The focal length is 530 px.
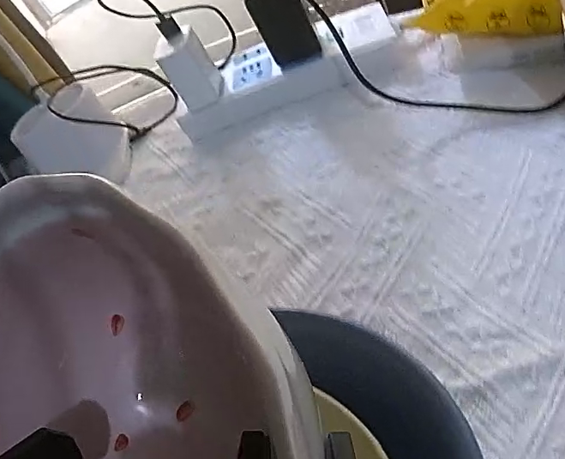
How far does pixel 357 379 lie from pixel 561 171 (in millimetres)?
193

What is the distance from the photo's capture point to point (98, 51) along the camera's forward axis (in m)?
1.852

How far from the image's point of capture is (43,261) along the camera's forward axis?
0.125 metres

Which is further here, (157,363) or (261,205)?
(261,205)

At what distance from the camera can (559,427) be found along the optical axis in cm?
18.8

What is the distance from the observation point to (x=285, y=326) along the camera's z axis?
0.178m

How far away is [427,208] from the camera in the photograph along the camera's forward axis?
0.956 feet

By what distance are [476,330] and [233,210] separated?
183 mm

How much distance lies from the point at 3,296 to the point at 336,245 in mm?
204

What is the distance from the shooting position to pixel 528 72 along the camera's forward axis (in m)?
0.327

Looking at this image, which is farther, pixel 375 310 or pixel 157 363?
pixel 375 310

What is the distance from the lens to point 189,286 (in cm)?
12.2

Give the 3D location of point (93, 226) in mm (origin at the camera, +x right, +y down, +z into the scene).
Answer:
(-46, -2, 122)

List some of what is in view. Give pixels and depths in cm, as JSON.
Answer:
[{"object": "pink speckled plate", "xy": [94, 365], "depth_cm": 14.0}, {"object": "dark blue plate", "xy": [420, 399], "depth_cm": 14.3}]

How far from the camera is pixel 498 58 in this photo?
0.331 metres

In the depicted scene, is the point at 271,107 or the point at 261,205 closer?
the point at 261,205

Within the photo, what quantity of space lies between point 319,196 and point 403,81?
0.381ft

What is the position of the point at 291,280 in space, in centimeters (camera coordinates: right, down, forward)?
(0.5, 2.8, 29.8)
